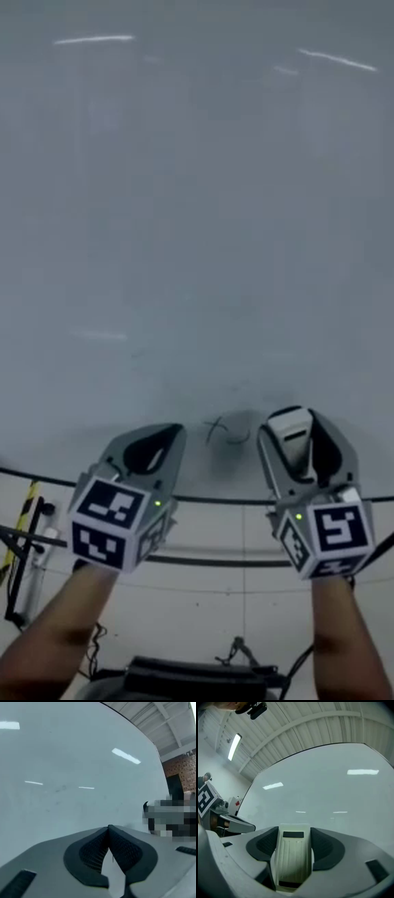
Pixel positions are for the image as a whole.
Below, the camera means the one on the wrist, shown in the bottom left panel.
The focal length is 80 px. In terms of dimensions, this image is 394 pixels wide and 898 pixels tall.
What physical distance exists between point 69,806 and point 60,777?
0.169 ft

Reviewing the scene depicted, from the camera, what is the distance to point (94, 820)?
144mm

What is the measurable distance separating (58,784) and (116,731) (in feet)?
0.937

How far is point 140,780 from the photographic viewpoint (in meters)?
0.234

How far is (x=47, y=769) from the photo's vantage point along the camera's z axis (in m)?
0.114

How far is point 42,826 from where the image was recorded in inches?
4.12

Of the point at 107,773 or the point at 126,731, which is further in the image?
the point at 126,731

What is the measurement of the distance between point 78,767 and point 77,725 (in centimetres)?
13.0

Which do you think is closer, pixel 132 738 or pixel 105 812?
pixel 105 812

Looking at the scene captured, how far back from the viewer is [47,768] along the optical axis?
0.375 feet

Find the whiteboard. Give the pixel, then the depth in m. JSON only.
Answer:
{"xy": [47, 767], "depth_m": 0.114}

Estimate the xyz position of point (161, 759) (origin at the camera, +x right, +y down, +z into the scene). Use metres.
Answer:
(2.073, -1.314, 1.796)

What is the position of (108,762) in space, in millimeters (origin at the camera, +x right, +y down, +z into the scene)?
(25, -95, 176)

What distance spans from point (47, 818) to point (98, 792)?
99 mm

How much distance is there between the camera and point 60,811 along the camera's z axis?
0.120 meters

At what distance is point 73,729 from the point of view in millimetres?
140

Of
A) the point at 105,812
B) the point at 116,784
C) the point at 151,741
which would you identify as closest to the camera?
the point at 105,812

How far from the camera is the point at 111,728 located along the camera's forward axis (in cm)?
20.7
